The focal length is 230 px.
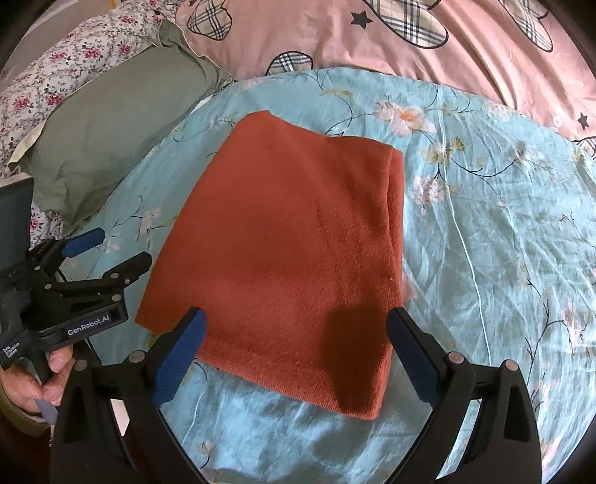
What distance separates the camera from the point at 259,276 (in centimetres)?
18.2

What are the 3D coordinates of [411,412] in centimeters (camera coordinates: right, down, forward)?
(8.4, 12.2, 11.7)

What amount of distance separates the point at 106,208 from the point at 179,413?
0.423 meters

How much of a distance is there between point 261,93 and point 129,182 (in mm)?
345

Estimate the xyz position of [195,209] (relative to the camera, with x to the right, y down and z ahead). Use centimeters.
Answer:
(-10.1, -3.7, 21.3)

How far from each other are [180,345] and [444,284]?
20.4 cm

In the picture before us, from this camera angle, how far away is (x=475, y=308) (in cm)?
14.7

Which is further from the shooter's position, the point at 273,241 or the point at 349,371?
the point at 273,241

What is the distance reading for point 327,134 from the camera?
30.8 centimetres

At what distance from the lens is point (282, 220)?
0.203 m

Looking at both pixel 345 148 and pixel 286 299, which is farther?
pixel 345 148

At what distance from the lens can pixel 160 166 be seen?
37.7 cm

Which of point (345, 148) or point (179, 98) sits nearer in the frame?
point (345, 148)

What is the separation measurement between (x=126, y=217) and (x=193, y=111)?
1.112ft

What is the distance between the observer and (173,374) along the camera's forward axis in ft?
0.233

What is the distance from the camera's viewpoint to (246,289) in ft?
0.584

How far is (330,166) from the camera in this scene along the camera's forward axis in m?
0.230

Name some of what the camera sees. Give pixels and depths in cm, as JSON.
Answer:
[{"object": "blue floral sheet", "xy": [484, 231], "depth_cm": 18.6}, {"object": "rust cloth", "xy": [291, 242], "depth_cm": 19.3}]
